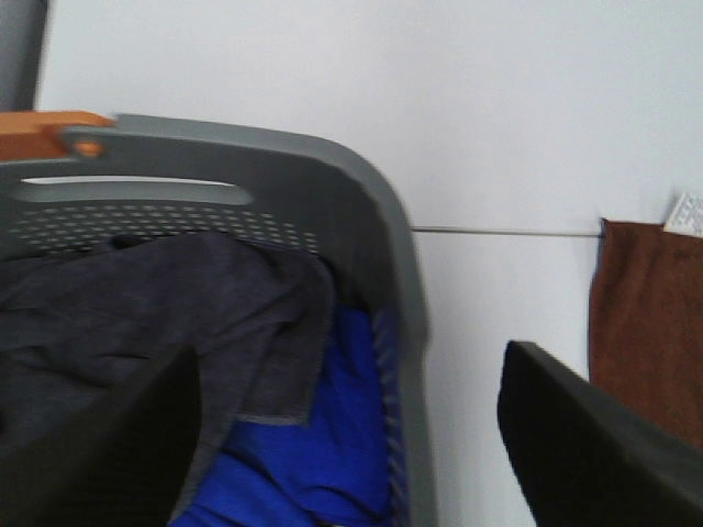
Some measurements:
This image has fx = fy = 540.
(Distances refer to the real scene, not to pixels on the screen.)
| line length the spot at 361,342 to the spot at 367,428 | 2.0 inches. |
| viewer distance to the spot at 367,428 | 12.4 inches. |
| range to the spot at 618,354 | 14.6 inches. |
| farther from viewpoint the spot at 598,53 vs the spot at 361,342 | The spot at 598,53. |
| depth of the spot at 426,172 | 15.9 inches. |
